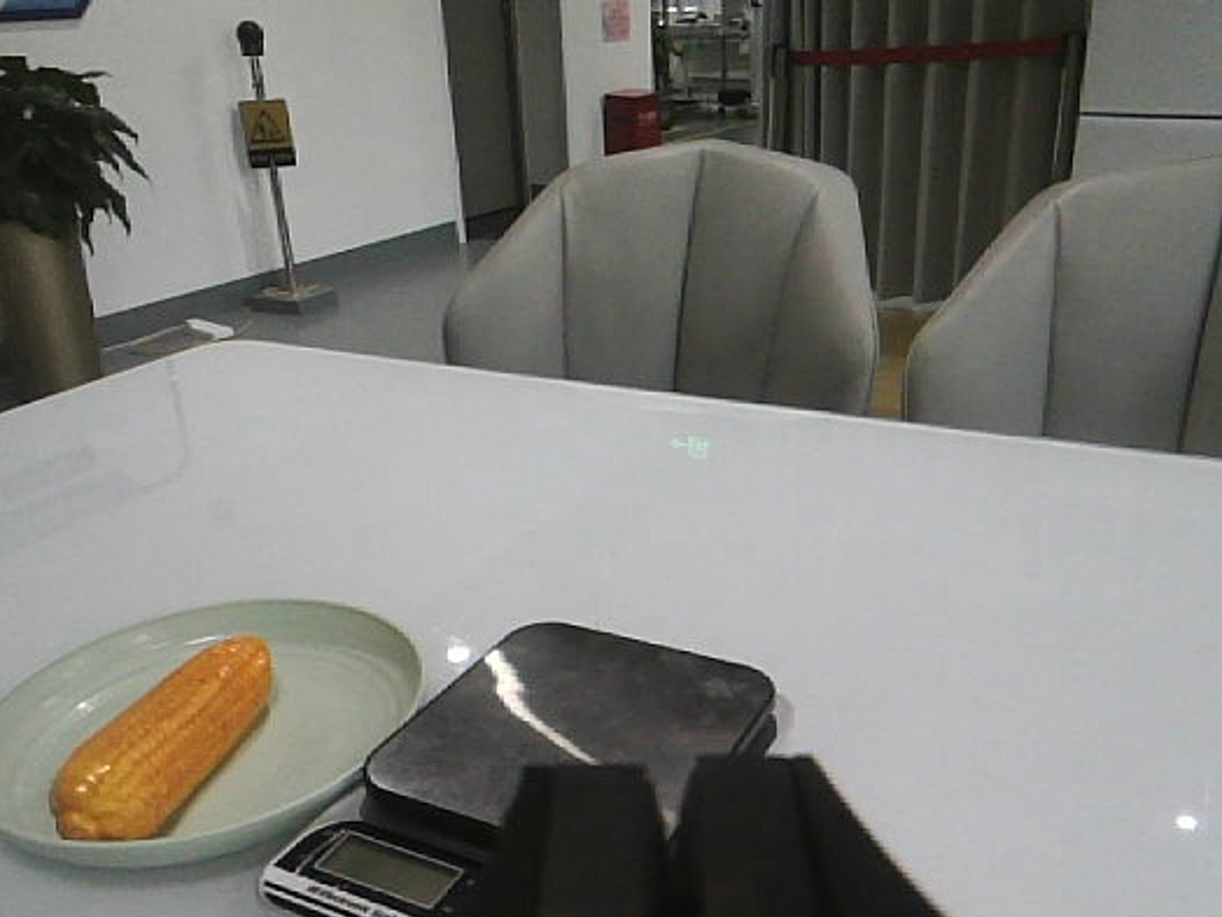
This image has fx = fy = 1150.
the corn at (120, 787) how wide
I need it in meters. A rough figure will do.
Approximately 0.04 m.
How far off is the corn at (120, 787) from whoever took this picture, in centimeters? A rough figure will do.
That's 46 cm.
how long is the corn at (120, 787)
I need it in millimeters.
around 125 mm
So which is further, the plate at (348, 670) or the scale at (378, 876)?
The plate, it's more distant.
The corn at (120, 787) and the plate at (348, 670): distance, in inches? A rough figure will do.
Close to 6 in.
